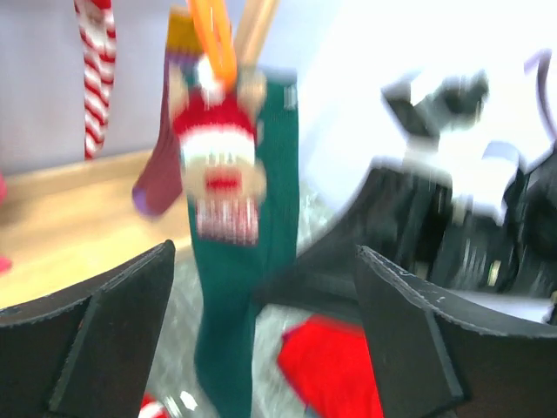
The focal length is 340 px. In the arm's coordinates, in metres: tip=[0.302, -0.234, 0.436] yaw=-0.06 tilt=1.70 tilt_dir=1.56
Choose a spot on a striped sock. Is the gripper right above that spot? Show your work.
Striped sock: pixel (96, 17)
Where the gripper would land: (197, 361)
Offset right in the picture ≈ -0.204 m
Offset up in the picture ≈ 0.357 m
Picture right, in the arm's axes = (cos(yaw), sin(yaw)) = (cos(-0.06), sin(-0.06)) = (0.998, -0.060)
Picture up, in the arm's axes = (-sin(yaw), cos(yaw)) = (0.060, 0.998)
Move = offset right × picture right + offset up × picture up = -0.204 × (0.998, -0.060) + 0.357 × (0.060, 0.998) = (-0.182, 0.369) m
Target = tip + move = (0.302, -0.234) + (-0.182, 0.369) = (0.120, 0.135) m
Length of the move = √((-0.182)² + 0.369²) = 0.411 m
Lined up (within 0.02 m)? 0.411 ≥ 0.02, so no
